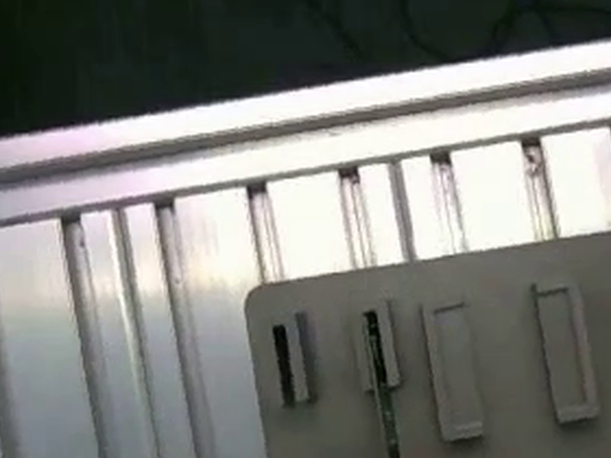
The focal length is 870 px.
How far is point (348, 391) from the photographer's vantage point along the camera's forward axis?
14.03 inches

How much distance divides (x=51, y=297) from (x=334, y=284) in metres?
0.121

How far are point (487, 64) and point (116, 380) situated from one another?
0.684 feet

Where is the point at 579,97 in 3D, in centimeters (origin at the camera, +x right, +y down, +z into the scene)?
(11.9, -5.8, 36.9)

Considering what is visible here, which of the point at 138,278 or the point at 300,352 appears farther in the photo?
the point at 138,278

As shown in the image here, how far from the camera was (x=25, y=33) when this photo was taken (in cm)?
131.7

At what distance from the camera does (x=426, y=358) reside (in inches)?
13.86

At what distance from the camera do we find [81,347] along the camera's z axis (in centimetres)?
38.2

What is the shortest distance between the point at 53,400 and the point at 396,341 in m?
0.147

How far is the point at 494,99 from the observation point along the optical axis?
15.01 inches

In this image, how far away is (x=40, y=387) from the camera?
0.381 m

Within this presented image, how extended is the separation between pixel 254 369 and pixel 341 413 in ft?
0.134

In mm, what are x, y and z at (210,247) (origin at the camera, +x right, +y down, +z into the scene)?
(-39, 9, 381)

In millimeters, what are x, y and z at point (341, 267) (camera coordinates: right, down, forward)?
(16, 17, 372)

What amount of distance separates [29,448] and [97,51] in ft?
3.260

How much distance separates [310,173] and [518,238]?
0.307 feet

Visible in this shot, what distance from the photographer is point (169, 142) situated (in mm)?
388

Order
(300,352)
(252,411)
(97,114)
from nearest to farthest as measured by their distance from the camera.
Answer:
(300,352)
(252,411)
(97,114)

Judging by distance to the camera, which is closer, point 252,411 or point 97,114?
point 252,411

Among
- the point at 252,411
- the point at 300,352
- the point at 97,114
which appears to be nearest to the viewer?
the point at 300,352

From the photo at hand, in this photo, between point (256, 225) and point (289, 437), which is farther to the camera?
point (256, 225)

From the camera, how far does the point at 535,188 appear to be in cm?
37.1

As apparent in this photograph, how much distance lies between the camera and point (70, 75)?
1297 millimetres
